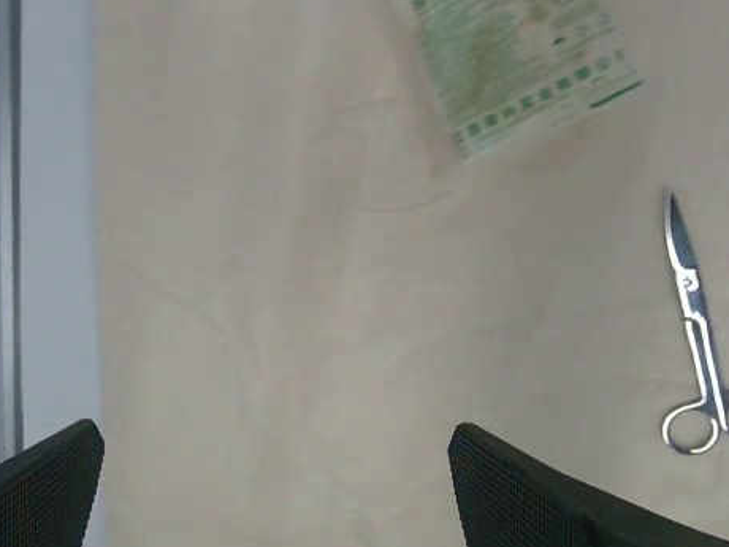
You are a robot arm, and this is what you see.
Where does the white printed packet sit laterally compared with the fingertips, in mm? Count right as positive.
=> +100
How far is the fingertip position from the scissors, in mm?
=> 269
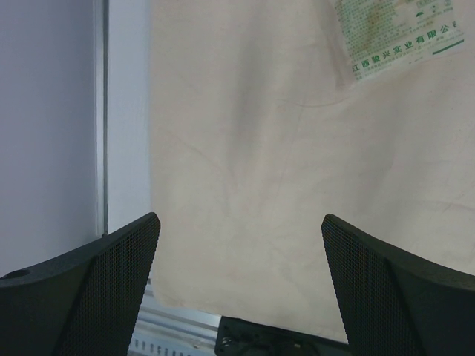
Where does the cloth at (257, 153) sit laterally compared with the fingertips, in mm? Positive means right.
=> +16
